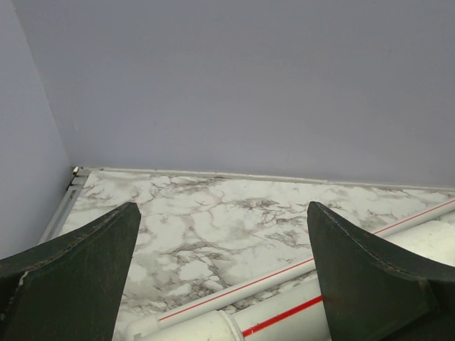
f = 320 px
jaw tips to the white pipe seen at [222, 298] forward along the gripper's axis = 8 centimeters.
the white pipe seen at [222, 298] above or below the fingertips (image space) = Below.
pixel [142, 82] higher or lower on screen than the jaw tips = Higher.
